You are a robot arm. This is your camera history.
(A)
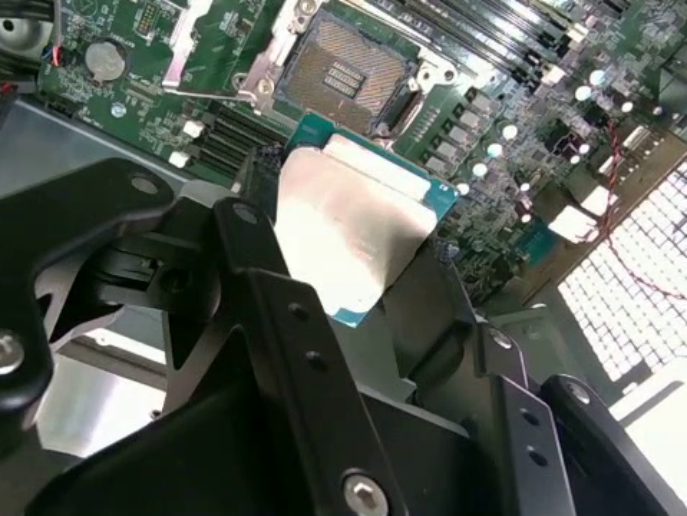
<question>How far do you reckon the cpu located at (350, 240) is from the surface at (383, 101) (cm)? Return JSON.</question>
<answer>{"estimate_cm": 17.0}</answer>
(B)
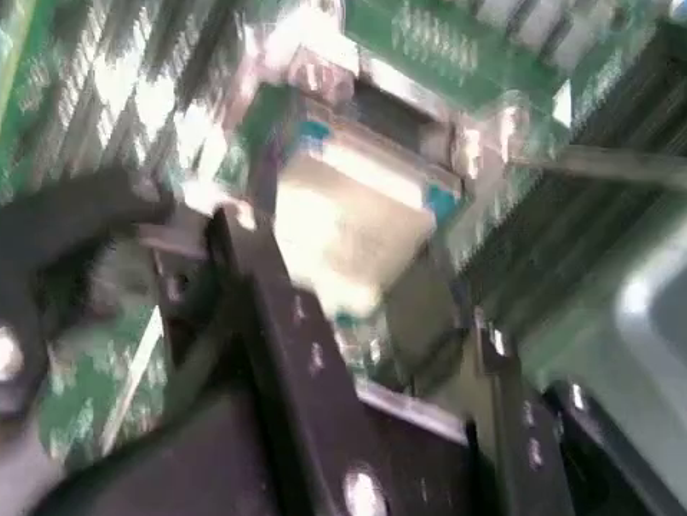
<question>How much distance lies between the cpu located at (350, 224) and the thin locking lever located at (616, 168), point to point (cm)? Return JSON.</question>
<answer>{"estimate_cm": 7.3}</answer>
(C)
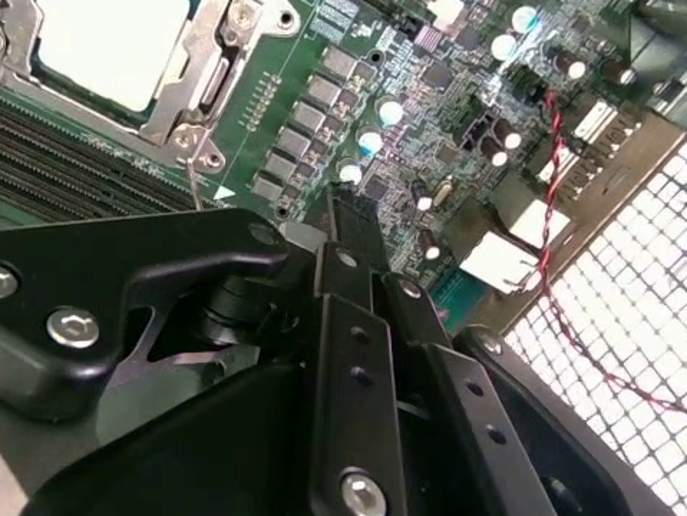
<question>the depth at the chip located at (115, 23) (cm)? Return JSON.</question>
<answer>{"estimate_cm": 17.2}</answer>
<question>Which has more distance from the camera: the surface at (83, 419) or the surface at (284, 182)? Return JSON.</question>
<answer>{"estimate": "surface at (284, 182)"}</answer>
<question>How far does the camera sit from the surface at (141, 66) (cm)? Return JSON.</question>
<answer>{"estimate_cm": 18.0}</answer>
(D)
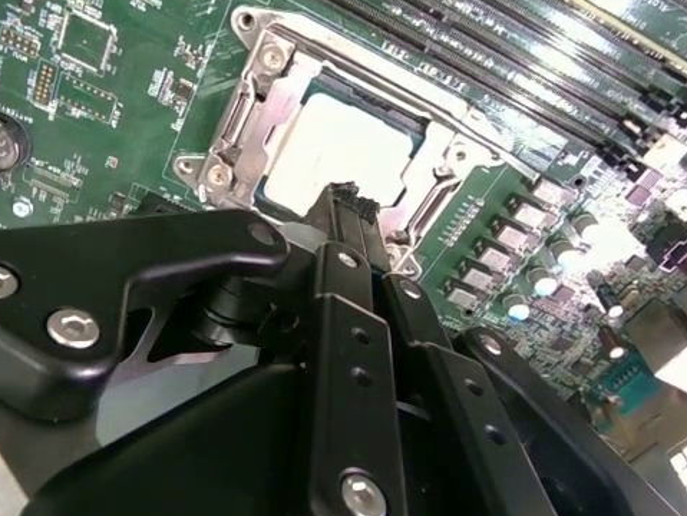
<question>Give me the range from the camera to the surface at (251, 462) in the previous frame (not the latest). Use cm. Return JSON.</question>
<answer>{"estimate_cm": 7.1}</answer>
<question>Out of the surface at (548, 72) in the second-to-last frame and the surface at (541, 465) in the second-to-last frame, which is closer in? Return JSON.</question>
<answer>{"estimate": "surface at (541, 465) in the second-to-last frame"}</answer>
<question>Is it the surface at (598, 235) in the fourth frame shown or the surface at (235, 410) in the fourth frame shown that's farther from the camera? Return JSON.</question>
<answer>{"estimate": "surface at (598, 235) in the fourth frame shown"}</answer>
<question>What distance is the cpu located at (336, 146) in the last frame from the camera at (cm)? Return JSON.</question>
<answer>{"estimate_cm": 19.0}</answer>
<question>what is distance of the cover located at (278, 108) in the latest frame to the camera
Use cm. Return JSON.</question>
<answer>{"estimate_cm": 18.3}</answer>
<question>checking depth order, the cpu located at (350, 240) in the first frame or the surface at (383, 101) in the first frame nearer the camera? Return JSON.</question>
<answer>{"estimate": "cpu located at (350, 240) in the first frame"}</answer>
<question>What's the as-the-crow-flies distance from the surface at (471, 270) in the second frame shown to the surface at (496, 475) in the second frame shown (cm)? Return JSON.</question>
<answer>{"estimate_cm": 9.3}</answer>
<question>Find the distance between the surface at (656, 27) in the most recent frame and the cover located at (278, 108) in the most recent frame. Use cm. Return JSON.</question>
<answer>{"estimate_cm": 11.7}</answer>
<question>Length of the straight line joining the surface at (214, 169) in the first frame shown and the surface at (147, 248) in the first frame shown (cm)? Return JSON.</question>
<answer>{"estimate_cm": 22.9}</answer>
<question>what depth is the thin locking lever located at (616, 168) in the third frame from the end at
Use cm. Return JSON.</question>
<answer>{"estimate_cm": 15.7}</answer>
